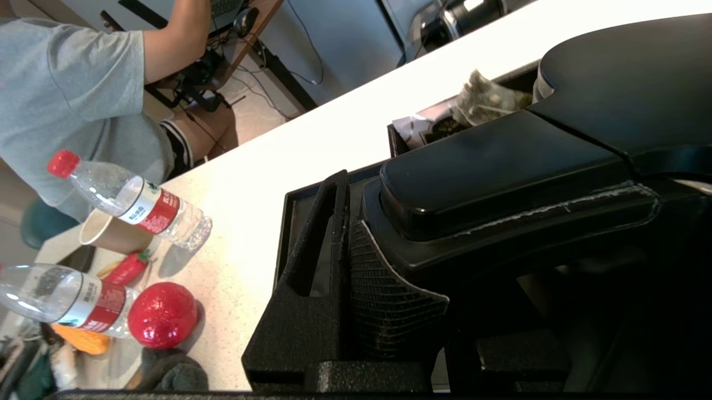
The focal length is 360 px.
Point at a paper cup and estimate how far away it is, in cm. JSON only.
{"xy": [107, 234], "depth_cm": 54.9}
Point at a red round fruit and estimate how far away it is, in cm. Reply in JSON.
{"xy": [164, 309], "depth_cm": 43.0}
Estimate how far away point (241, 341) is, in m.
0.42
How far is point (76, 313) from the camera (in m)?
0.43
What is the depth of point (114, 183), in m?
0.46
